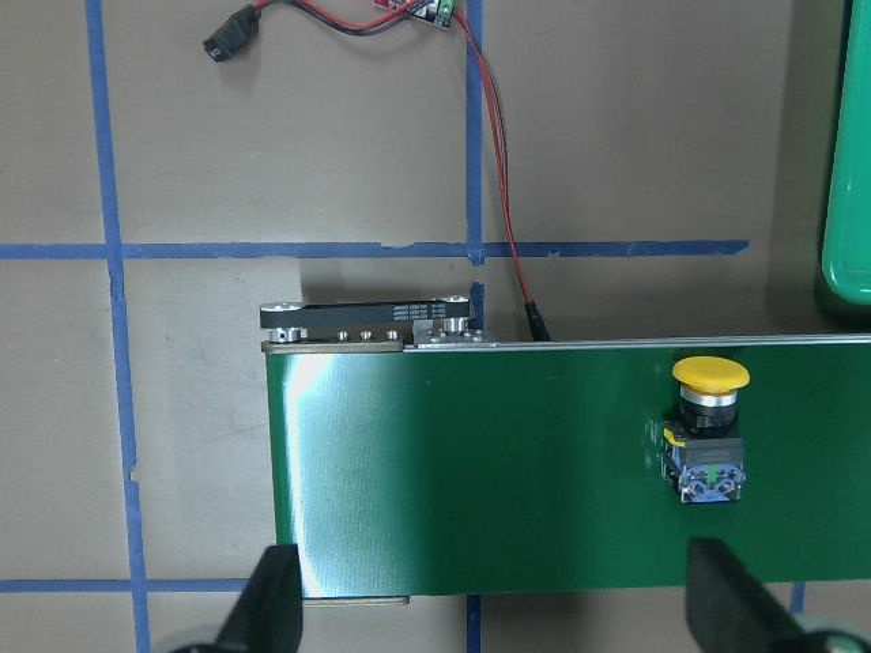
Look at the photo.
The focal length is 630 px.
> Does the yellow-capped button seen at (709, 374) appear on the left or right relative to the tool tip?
right
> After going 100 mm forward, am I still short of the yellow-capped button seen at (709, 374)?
yes
